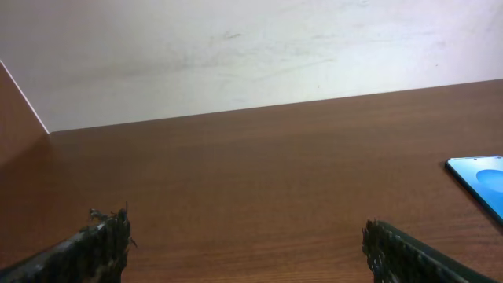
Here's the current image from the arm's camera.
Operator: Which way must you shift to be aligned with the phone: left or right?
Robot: Right.
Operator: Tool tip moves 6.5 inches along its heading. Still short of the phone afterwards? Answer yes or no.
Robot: Yes.
